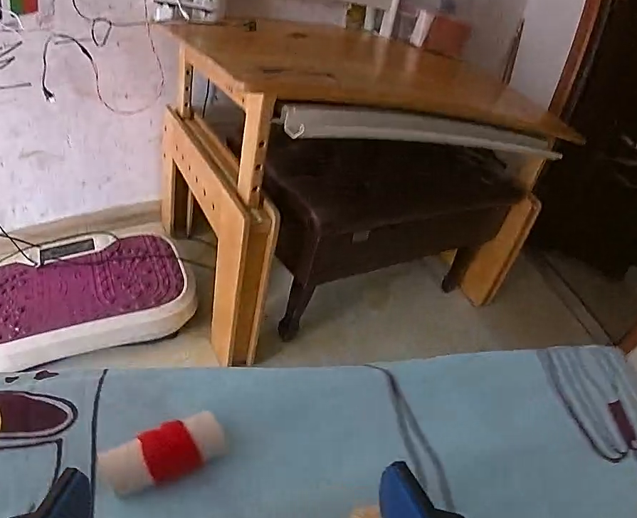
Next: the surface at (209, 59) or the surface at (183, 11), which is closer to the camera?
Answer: the surface at (209, 59)
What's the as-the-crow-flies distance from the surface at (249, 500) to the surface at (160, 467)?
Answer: 4.2 cm
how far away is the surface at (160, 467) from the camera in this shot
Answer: 15.2 cm
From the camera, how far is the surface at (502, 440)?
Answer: 22.5 cm
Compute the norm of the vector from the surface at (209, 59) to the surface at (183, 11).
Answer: 44.8 cm
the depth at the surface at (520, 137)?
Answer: 110.8 cm
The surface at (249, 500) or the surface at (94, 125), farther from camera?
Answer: the surface at (94, 125)
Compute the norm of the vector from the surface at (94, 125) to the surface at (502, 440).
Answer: 129.5 cm
